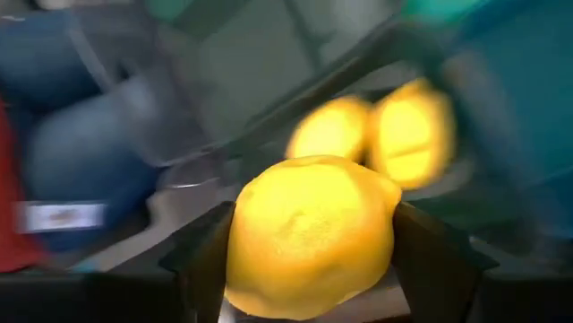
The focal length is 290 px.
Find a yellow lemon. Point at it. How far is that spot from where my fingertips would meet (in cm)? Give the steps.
Where the fingertips would meet: at (314, 212), depth ≈ 10.9 cm
Yellow lemon: at (410, 135), depth ≈ 17.6 cm
Ahead = object depth - fingertip depth = 17.6 - 10.9 = 6.7 cm
Right of the fingertips ≈ 6.5 cm
Down from the fingertips ≈ -3.5 cm
Total distance = sqrt(ahead^2 + right^2 + down^2) = sqrt(6.7^2 + 6.5^2 + (-3.5)^2) = 10.0 cm
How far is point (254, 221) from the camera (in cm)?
8.8
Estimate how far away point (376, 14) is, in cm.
21.4
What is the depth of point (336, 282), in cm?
8.6
